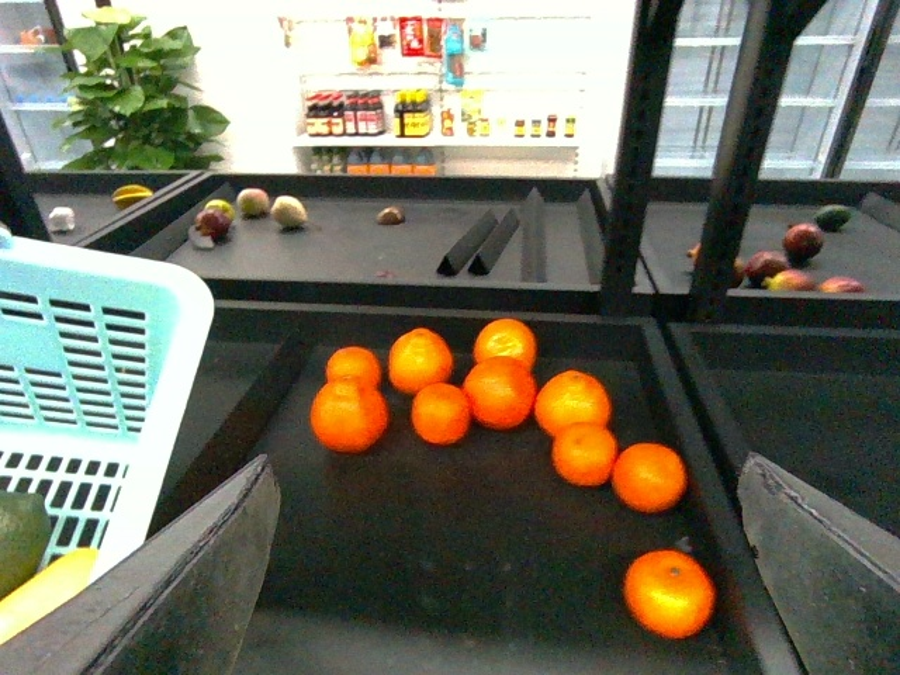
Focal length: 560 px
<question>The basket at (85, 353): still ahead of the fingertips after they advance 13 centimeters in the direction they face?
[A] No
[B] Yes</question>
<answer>B</answer>
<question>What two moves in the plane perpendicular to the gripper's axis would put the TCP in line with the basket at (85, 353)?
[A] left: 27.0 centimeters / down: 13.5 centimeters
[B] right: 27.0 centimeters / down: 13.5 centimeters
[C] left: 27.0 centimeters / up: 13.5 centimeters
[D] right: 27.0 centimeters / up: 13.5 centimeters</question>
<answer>A</answer>
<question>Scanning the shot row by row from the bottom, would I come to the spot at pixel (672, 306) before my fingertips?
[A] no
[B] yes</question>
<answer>A</answer>
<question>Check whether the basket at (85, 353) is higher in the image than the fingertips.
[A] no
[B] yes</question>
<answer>B</answer>
